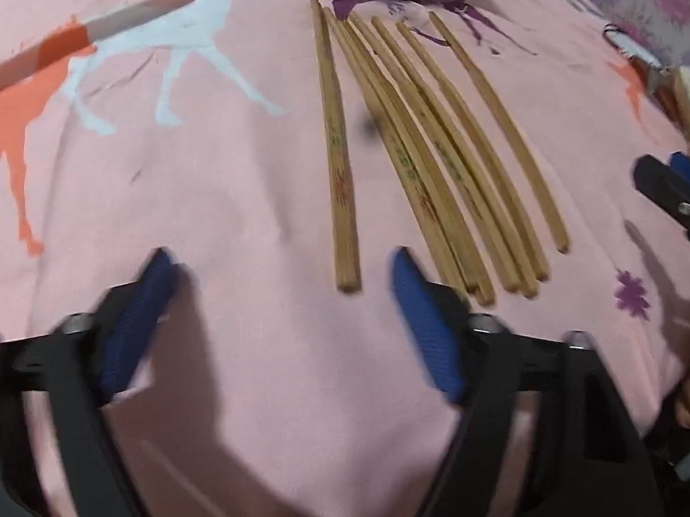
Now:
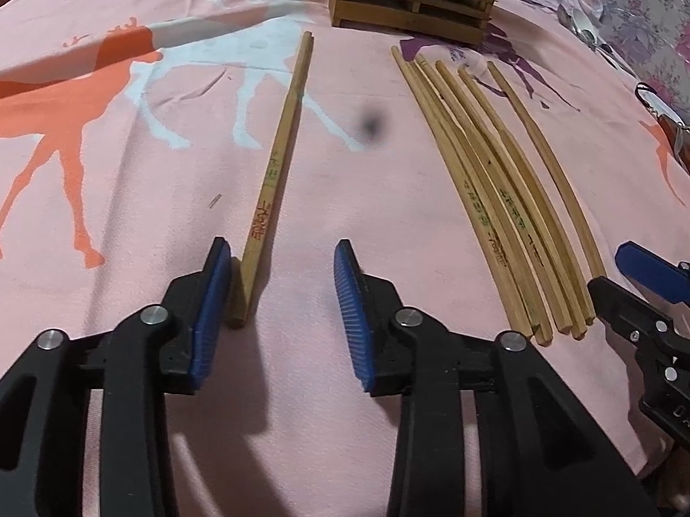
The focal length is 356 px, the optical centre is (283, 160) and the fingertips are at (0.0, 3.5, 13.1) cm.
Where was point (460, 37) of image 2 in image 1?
out of view
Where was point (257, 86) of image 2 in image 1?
[182, 65]
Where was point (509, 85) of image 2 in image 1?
[452, 33]
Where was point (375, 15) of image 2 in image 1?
out of view
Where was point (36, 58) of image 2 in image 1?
out of view
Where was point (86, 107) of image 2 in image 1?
[28, 107]
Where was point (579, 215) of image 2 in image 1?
[529, 162]
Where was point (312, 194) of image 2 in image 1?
[231, 162]
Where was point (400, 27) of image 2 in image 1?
out of view
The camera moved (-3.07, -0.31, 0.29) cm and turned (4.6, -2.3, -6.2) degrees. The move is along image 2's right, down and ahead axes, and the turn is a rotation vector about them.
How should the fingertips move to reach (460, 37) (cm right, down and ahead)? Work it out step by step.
Match in image 1: out of view, so can't triangulate
Depth by eye ~ 27.9 cm
Right of the camera ~ 16.0 cm
Down from the camera ~ -11.2 cm
Offset = (right, down, depth) - fingertips = (16.0, -11.2, 27.9) - (0.0, 3.5, 13.1) = (16.0, -14.7, 14.8) cm
Would the fingertips close on that exact spot? no
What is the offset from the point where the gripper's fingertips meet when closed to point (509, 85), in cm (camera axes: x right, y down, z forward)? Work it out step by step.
Match in image 1: (452, 33)
Lens distortion: too large to triangulate
Depth by eye ~ 23.6 cm
Right of the camera ~ 17.9 cm
Down from the camera ~ -6.0 cm
Offset = (right, down, depth) - fingertips = (17.9, -6.0, 23.6) - (0.0, 3.5, 13.1) = (17.9, -9.5, 10.5) cm
Would the fingertips close on that exact spot? no
